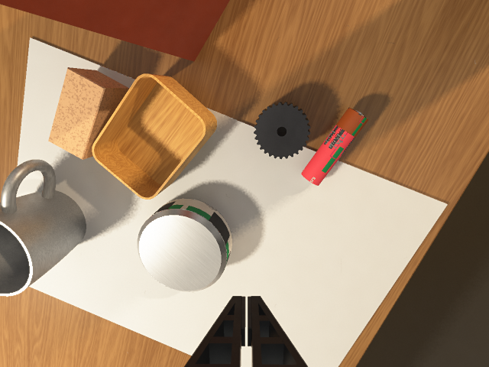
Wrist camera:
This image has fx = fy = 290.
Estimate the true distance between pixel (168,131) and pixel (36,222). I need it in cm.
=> 14cm
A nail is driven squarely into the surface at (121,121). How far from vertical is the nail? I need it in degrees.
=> 90 deg
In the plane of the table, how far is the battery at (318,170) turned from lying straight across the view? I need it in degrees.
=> 58 deg
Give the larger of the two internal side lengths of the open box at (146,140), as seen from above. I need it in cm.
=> 8cm
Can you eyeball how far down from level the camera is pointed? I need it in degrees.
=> 70 deg
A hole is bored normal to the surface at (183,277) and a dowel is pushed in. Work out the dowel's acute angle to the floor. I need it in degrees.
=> 90 deg
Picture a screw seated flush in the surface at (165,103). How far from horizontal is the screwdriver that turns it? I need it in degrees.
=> 90 deg
